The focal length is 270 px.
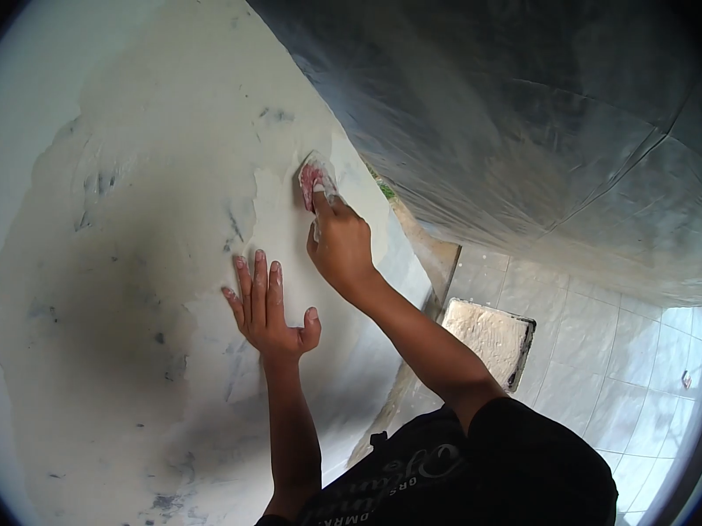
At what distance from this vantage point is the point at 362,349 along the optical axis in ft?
2.212

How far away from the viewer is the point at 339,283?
1.091ft

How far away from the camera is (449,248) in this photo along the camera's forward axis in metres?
1.598

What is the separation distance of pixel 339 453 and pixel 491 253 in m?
1.313

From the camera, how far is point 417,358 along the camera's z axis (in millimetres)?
343

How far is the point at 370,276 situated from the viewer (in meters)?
0.341

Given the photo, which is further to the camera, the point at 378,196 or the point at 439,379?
the point at 378,196

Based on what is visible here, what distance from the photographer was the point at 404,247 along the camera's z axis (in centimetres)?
72.3

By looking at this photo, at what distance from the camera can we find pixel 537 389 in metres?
1.037

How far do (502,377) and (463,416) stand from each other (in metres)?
0.662

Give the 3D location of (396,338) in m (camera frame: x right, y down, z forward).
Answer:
(0.061, 0.099, 0.344)

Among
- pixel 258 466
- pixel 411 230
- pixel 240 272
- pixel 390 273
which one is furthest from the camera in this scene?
pixel 411 230

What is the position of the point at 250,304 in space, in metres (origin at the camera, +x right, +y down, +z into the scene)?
(-0.118, 0.048, 0.300)

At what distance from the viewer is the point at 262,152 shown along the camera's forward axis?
0.962 ft

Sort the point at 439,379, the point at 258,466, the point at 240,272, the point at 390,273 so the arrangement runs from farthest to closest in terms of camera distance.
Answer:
the point at 390,273 > the point at 258,466 > the point at 439,379 > the point at 240,272

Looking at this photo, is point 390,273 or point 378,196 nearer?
point 378,196

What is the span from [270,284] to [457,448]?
0.301 meters

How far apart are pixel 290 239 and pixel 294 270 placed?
0.049 m

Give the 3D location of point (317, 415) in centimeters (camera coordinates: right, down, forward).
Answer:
(-8.0, 36.4, 56.6)

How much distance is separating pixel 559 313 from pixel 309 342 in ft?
4.689

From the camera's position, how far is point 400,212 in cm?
181.9

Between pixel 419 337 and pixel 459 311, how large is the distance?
0.722 meters

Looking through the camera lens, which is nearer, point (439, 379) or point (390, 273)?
point (439, 379)
